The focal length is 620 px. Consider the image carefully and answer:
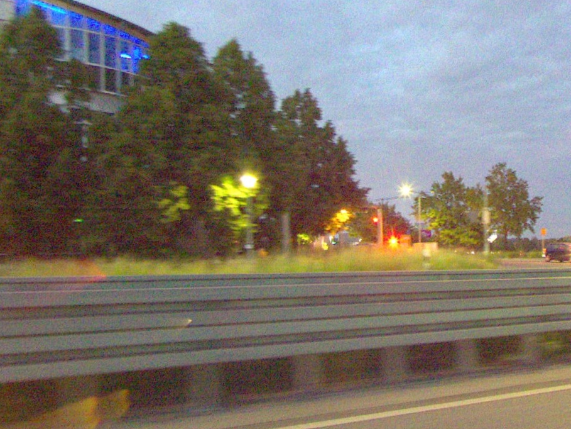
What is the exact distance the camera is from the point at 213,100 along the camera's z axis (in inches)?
1223

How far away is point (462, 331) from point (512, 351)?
1.63 m

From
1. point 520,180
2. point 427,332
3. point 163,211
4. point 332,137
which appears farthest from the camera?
point 520,180

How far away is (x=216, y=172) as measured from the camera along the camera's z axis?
28.5 metres

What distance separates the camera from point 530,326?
6803 millimetres

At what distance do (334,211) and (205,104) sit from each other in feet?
56.7

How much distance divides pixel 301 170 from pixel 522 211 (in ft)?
154

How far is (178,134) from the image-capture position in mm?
29152

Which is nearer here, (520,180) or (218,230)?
(218,230)

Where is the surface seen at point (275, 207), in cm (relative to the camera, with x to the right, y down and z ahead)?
(-43, -37, 3489)

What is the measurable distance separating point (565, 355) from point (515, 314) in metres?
1.59

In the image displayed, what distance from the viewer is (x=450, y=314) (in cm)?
720

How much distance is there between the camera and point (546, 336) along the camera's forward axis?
25.8 feet

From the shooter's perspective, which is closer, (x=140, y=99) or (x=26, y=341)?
(x=26, y=341)

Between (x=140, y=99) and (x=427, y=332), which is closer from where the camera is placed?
(x=427, y=332)

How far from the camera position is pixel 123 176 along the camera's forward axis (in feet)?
90.5

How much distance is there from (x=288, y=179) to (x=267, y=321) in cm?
2767

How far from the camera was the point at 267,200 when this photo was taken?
30.8 meters

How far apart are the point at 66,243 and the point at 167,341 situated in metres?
30.2

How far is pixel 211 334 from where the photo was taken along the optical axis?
5.36m

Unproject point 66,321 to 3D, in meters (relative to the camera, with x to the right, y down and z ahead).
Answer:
(-1.61, 0.78, 5.00)

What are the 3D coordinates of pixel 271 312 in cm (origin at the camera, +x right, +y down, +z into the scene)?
(-11, 85, 560)

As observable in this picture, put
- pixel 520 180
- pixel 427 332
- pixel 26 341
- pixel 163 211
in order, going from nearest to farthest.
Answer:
pixel 26 341
pixel 427 332
pixel 163 211
pixel 520 180
